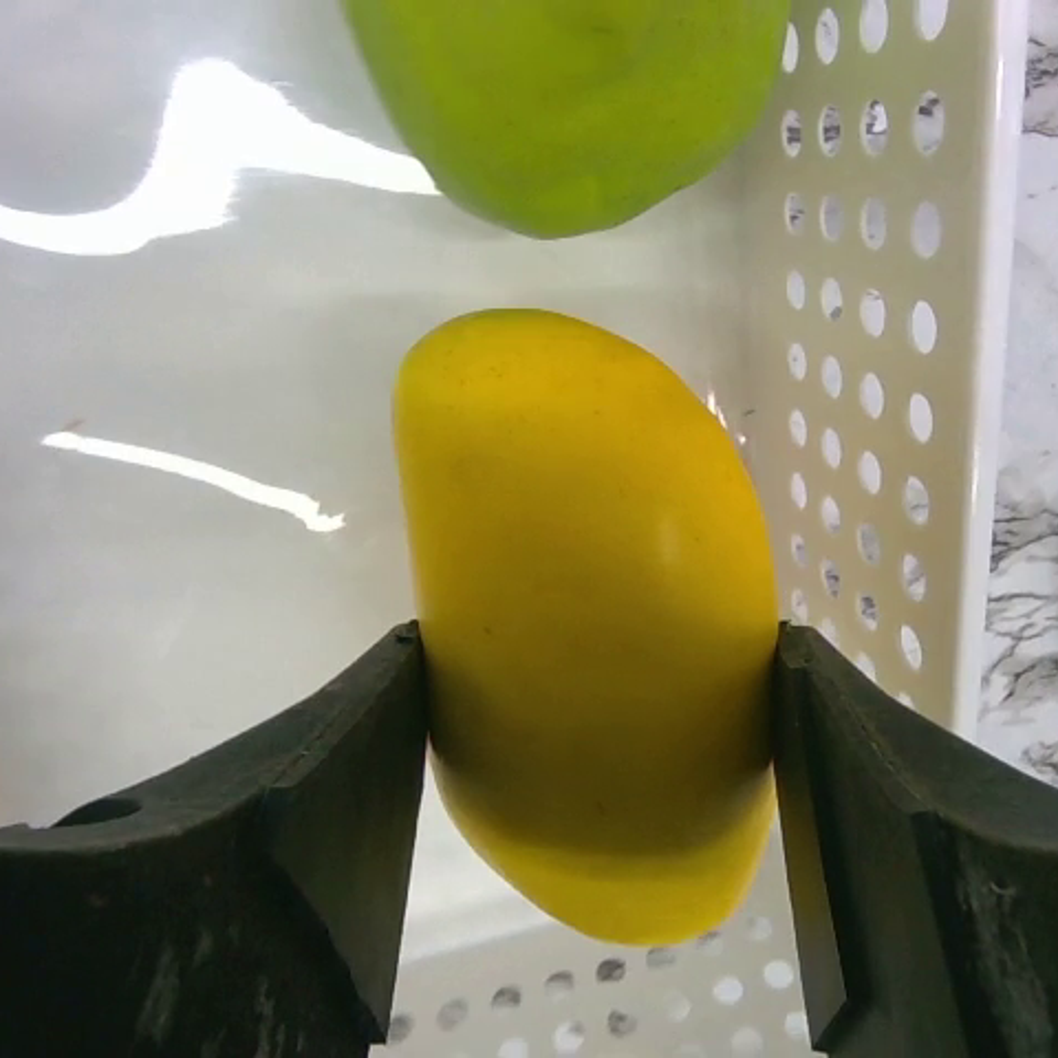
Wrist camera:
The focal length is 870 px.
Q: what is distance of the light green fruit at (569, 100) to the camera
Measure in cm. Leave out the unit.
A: 11.7
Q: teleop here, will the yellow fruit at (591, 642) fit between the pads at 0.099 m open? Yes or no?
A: Yes.
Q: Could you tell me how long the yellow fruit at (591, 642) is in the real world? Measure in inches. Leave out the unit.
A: 3.9
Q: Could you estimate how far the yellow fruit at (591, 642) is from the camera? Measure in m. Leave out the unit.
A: 0.119
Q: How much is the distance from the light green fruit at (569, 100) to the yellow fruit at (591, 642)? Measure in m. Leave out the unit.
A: 0.074
